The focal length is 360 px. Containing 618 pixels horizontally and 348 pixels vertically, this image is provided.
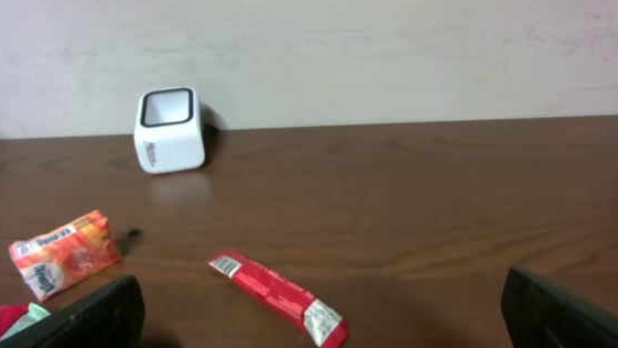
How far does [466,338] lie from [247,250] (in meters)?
0.205

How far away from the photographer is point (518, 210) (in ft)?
1.228

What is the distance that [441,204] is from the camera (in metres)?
0.394

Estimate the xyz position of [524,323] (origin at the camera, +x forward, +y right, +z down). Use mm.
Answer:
(85, 53, 36)

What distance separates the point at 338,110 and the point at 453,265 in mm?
338

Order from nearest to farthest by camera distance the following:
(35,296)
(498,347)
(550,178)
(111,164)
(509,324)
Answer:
(509,324)
(498,347)
(35,296)
(550,178)
(111,164)

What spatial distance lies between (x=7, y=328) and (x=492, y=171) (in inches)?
19.81

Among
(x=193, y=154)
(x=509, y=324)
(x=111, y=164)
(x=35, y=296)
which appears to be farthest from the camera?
(x=111, y=164)

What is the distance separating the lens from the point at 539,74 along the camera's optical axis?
0.537 metres

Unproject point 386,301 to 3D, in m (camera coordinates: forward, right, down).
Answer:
(0.288, 0.063, 0.103)

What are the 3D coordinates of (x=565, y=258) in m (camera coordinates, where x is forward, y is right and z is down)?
(0.313, 0.231, 0.076)

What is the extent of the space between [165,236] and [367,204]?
0.222 metres

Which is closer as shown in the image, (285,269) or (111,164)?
(285,269)

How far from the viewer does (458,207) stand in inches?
15.25

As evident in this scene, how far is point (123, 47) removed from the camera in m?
0.553

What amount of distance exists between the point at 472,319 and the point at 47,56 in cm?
68.2

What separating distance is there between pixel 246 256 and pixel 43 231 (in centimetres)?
24.6

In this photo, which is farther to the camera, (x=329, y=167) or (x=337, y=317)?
(x=329, y=167)

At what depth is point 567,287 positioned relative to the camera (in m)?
0.285

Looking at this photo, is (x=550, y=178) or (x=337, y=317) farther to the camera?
(x=550, y=178)

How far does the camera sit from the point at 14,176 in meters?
0.524

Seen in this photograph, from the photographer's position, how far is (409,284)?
30.1 centimetres

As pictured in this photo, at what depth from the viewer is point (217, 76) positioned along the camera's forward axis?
1.864ft
